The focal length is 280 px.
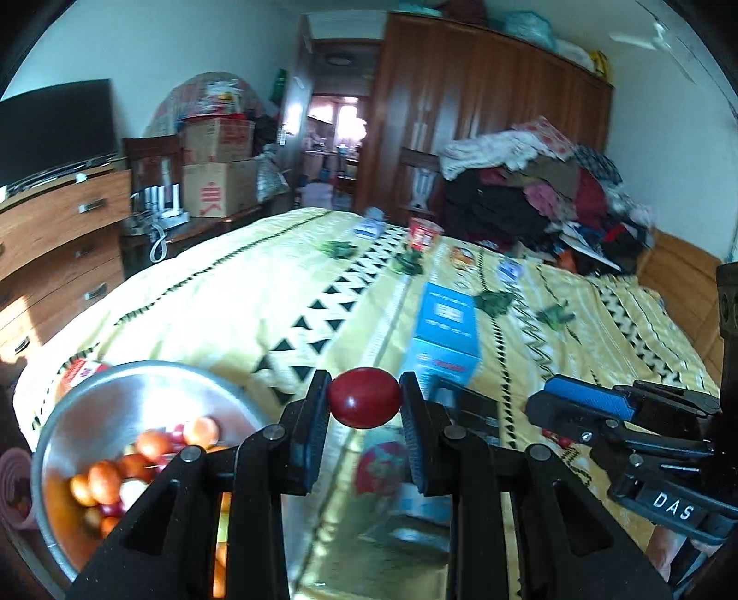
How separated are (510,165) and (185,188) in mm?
1859

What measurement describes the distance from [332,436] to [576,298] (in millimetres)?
1130

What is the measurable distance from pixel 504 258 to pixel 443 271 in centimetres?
48.8

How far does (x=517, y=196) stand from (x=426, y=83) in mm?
1079

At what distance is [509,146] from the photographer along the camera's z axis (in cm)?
126.8

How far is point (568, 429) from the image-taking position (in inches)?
4.23

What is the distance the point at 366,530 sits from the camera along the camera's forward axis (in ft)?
0.636

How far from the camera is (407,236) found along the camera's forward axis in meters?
1.133

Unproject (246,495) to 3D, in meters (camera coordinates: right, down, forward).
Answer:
(-0.027, 0.042, 0.049)

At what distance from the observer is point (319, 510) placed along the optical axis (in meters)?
0.223

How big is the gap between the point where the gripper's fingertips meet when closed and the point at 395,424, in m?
0.220

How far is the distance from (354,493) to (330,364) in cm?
22.3

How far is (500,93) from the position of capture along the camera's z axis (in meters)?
1.431

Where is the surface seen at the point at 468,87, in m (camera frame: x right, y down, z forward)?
(0.713, -1.556, 1.473)

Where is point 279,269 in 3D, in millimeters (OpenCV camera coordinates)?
(-218, -93, 676)

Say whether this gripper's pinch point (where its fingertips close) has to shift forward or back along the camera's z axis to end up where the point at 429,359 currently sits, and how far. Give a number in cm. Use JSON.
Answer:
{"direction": "forward", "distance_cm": 17.5}

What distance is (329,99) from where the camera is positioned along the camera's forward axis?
4.330 meters

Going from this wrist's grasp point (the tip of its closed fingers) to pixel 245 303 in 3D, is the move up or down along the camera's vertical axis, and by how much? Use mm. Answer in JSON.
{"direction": "up", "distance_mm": 42}

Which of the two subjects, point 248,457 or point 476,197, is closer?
point 248,457

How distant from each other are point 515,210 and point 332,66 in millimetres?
4301

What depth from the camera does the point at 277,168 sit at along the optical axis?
1.793 meters

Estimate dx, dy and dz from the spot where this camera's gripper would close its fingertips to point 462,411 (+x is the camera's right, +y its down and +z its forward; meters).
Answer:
(0.097, 0.072, 0.135)

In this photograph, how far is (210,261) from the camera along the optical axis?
63.6cm

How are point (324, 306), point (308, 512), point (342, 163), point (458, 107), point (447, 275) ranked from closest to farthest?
point (308, 512), point (324, 306), point (447, 275), point (458, 107), point (342, 163)

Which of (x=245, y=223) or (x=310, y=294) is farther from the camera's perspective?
(x=245, y=223)

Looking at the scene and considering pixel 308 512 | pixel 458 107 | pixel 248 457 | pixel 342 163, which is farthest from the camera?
pixel 342 163

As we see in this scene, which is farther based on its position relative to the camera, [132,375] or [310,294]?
[310,294]
